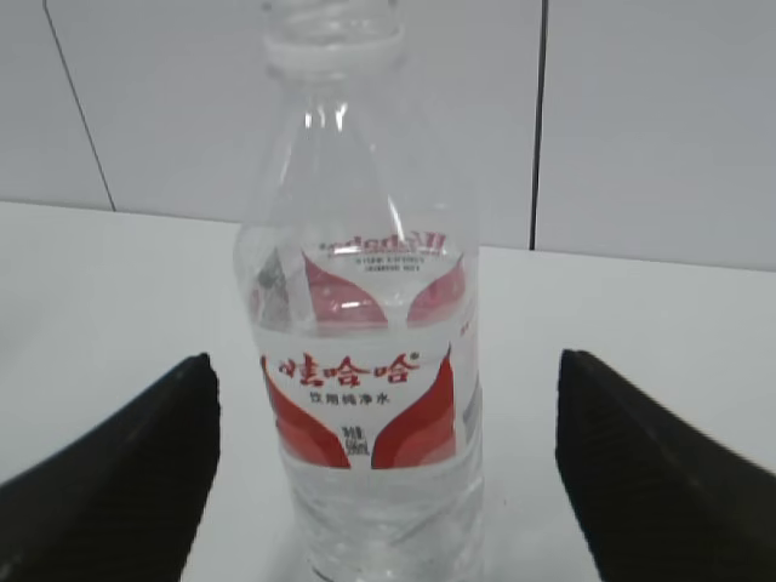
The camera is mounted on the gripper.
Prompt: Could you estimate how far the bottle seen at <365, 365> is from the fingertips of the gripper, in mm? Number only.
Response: 24

